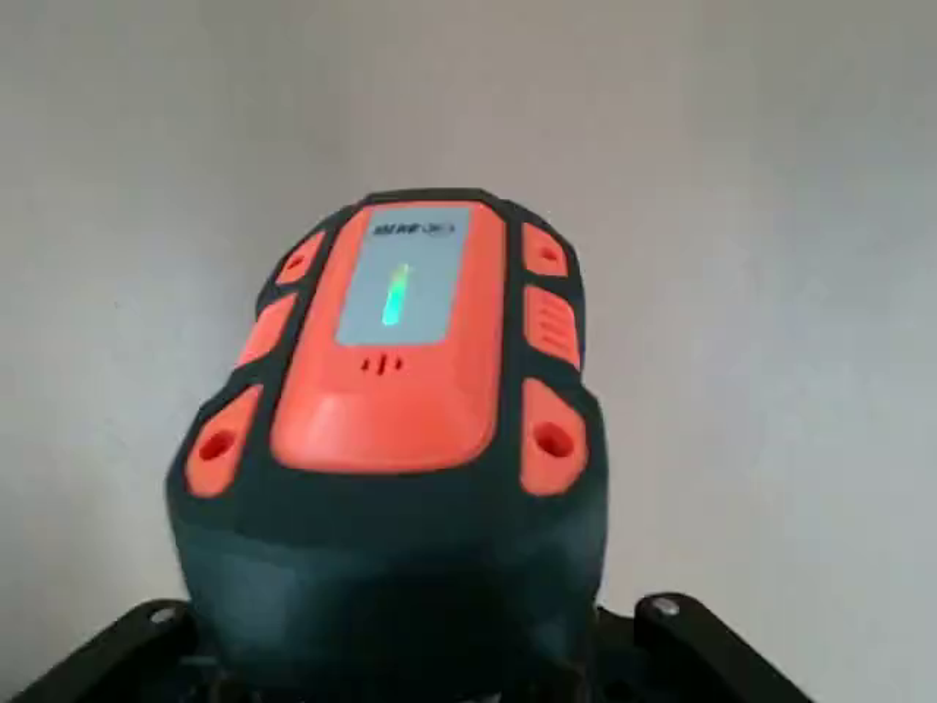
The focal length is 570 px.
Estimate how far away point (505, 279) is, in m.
0.099
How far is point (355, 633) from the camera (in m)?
0.070
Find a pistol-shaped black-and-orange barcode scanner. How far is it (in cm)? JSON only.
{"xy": [385, 489], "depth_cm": 7.1}
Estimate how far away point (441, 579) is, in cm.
6.7
